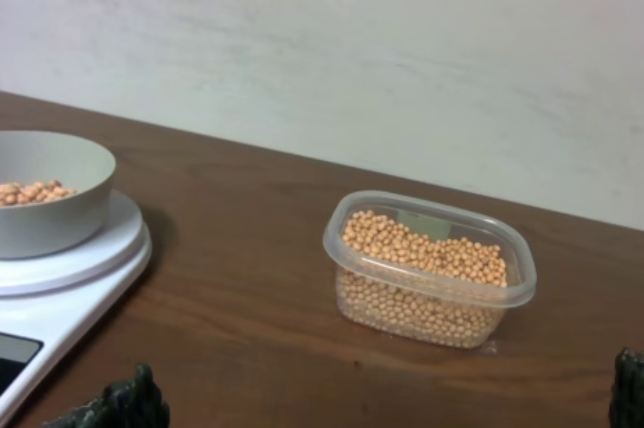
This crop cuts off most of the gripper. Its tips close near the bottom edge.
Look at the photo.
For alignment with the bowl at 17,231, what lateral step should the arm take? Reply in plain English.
Probably 8.7in left.
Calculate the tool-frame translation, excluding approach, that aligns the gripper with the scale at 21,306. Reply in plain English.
You'd move 8.8in left and 3.1in down.
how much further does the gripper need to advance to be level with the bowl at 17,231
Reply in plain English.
7.0in more.
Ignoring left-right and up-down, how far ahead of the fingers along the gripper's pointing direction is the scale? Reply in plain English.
The scale is 6.6in ahead.
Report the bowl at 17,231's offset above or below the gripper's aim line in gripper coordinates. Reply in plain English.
It's 1.3in down.
